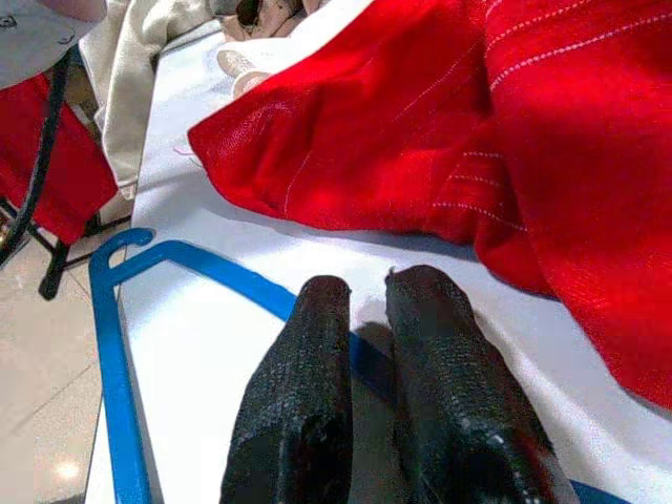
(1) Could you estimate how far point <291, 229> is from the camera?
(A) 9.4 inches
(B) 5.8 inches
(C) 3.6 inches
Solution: (B) 5.8 inches
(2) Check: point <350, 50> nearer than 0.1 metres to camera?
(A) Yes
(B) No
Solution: (B) No
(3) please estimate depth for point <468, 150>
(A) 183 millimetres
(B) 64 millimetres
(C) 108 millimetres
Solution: (C) 108 millimetres
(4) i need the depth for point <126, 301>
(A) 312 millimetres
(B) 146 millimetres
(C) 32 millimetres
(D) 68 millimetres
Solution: (B) 146 millimetres
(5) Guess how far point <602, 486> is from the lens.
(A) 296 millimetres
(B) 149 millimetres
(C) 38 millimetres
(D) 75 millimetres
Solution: (D) 75 millimetres
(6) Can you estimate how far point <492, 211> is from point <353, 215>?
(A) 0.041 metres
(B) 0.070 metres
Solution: (A) 0.041 metres
